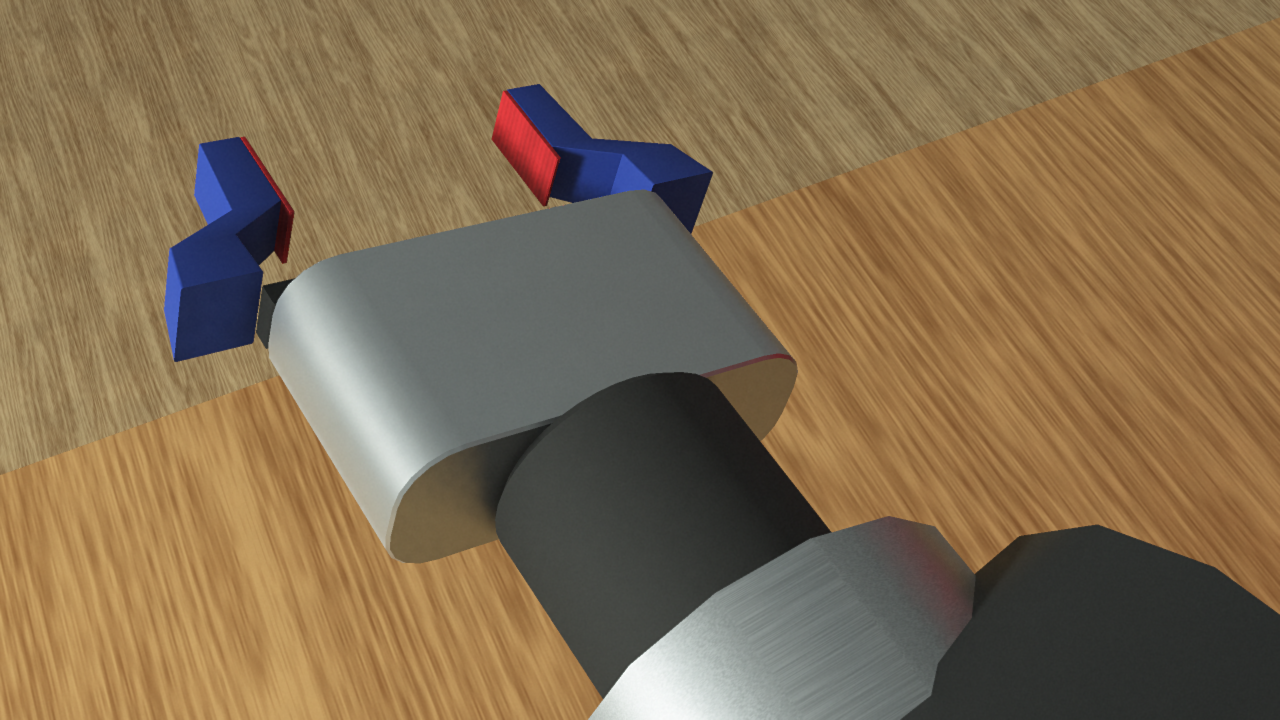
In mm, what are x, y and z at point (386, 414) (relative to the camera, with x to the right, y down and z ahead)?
(-47, 10, 333)

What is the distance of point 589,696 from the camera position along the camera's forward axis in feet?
2.409

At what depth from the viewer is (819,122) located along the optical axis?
84.88 inches

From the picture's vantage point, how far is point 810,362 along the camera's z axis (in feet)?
2.766

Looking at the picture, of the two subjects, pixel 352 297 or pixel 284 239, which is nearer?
pixel 352 297

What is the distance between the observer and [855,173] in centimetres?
92.5

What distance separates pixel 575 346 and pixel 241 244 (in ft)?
0.234

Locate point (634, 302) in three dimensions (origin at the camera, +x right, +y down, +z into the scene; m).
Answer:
(-0.001, -0.012, 0.366)

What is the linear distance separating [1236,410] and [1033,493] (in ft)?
0.343

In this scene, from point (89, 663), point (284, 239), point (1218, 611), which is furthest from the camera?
point (89, 663)

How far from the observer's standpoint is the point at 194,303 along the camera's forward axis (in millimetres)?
352

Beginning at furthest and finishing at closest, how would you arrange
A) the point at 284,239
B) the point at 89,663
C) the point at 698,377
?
the point at 89,663, the point at 284,239, the point at 698,377

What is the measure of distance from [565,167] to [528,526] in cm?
11.2

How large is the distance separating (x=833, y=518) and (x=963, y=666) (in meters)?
0.500

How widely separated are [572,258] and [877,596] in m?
0.111

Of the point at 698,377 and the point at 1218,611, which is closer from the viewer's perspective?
the point at 1218,611

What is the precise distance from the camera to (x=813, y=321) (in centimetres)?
86.0

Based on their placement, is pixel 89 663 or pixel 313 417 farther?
pixel 89 663

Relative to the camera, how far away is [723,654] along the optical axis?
28.9 cm

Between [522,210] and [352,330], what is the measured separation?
1.764 metres

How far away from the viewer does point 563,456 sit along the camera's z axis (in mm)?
331

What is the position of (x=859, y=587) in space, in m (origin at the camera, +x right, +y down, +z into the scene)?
(0.036, 0.037, 0.294)

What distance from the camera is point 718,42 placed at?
2.271m
